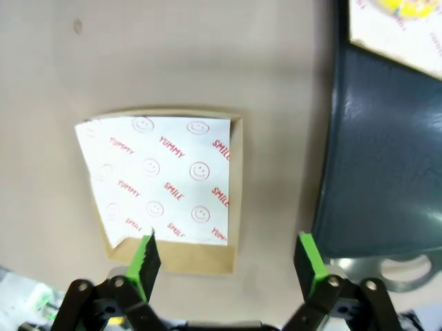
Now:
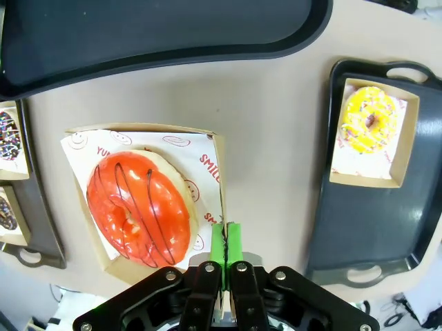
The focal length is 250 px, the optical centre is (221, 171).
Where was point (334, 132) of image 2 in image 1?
out of view
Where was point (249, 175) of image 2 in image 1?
[198, 49]
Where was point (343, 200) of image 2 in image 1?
[378, 112]
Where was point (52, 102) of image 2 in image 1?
out of view
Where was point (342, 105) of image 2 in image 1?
out of view
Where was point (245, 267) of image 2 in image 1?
on the gripper
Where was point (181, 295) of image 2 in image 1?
on the gripper
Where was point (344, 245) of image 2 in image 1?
[380, 209]
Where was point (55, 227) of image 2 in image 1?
out of view
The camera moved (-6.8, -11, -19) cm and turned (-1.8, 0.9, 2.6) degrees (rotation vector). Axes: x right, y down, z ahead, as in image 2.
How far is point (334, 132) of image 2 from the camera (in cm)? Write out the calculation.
In image 1: out of view, so can't triangulate
Estimated depth: about 30.9 cm
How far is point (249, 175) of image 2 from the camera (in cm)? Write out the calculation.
In image 1: (198, 49)
Lens distortion: too large to triangulate
Estimated depth: about 37.3 cm
